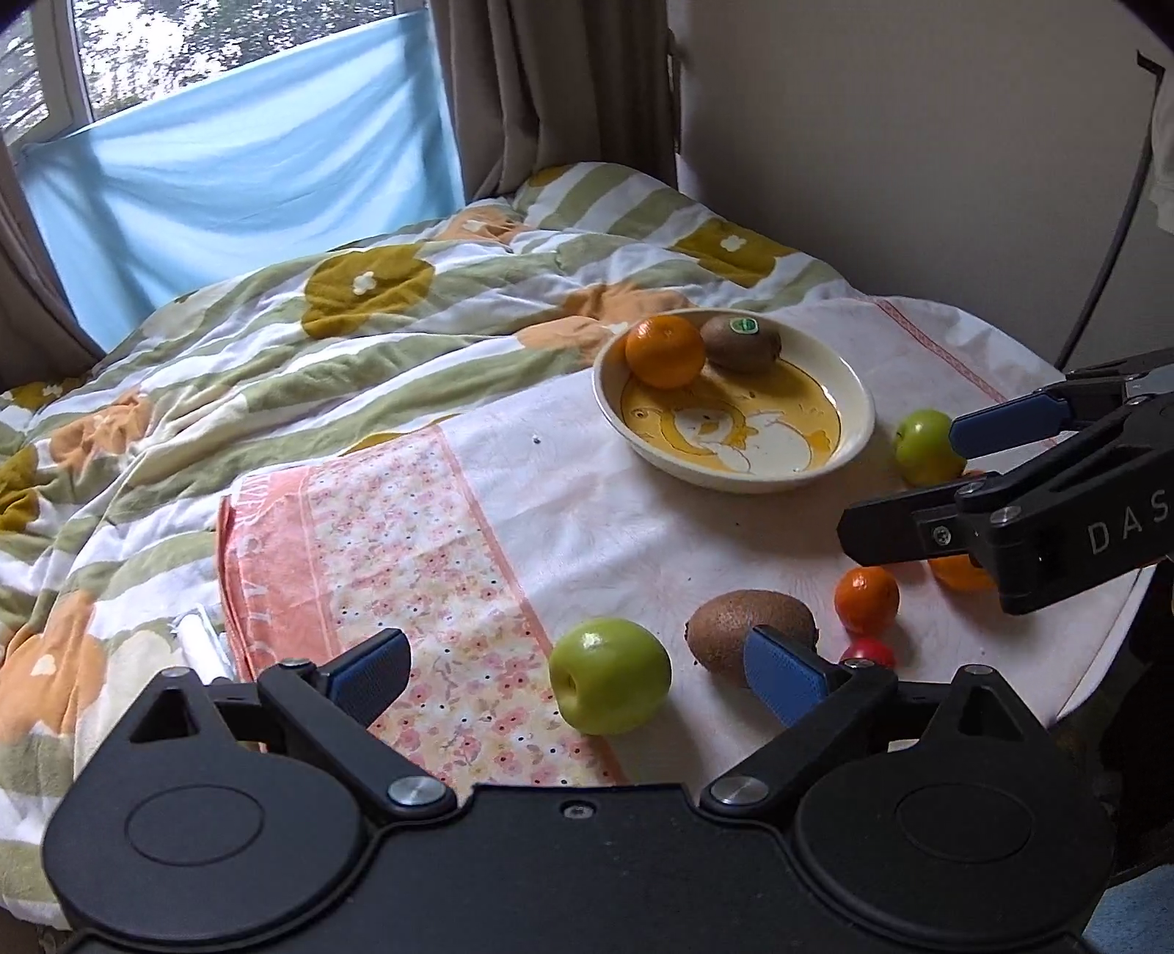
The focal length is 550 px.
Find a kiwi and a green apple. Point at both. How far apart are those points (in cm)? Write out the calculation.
Kiwi: pixel (742, 343), depth ≈ 38.5 cm
Green apple: pixel (611, 676), depth ≈ 22.1 cm
Gap in the image plane ≈ 22.2 cm
Depth gap = 38.5 - 22.1 = 16.4 cm
Distance = √(gap in the image plane² + depth gap²) = √(22.2² + 16.4²) = 27.6 cm
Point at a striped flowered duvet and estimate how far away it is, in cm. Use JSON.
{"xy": [367, 309], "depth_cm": 84.8}
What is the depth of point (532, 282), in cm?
84.3
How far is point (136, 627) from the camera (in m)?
0.502
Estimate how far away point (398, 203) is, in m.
1.280
